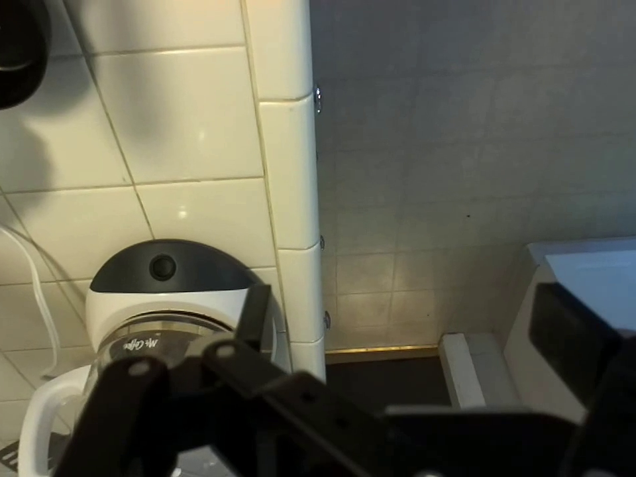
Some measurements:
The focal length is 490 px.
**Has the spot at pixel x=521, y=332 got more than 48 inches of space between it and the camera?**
Yep

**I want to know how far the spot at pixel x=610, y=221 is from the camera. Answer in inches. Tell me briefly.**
The range from the camera to the spot at pixel x=610, y=221 is 68 inches.

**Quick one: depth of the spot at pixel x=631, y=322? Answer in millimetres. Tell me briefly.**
The spot at pixel x=631, y=322 sits 1497 millimetres from the camera.

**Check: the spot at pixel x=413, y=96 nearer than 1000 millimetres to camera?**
Nope

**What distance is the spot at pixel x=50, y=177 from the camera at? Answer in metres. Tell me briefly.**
From where the picture was taken, the spot at pixel x=50, y=177 is about 0.40 metres away.

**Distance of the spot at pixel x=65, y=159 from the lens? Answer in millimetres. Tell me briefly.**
From the viewpoint of this photo, the spot at pixel x=65, y=159 is 385 millimetres away.

